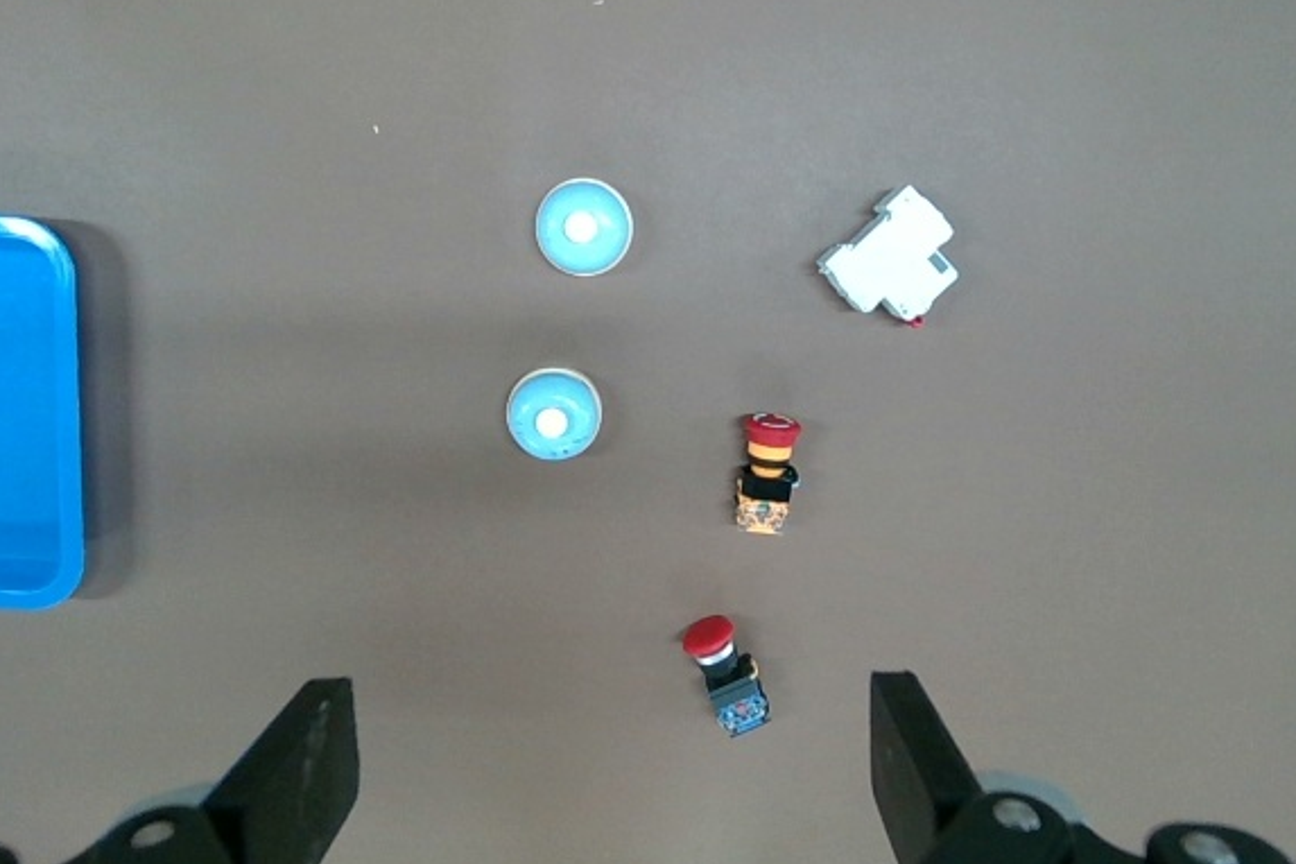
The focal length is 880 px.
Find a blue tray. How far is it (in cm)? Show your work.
Location: (44, 575)
Edge pixels: (13, 218), (13, 609)
Apparent span = 609 - 218 = 391 px
Physical span ≈ 26.1 cm
Depth = focal length * physical span / apparent span = 880 * 26.1 / 391 = 58.7 cm
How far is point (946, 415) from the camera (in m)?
0.61
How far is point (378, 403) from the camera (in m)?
0.60
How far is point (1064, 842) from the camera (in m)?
0.10
